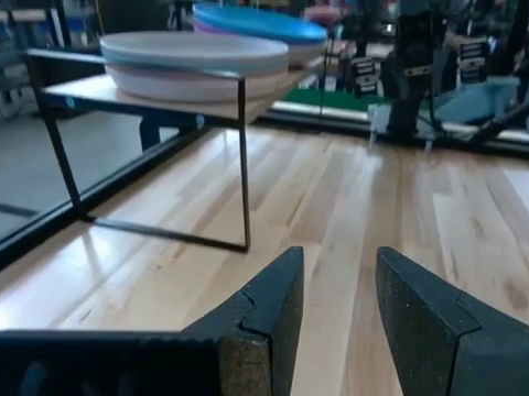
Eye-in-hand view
For the jaws to reach the plate located at column 125, row 47, they need to travel 170 millimetres to the left, 75 millimetres up and 231 millimetres forward.
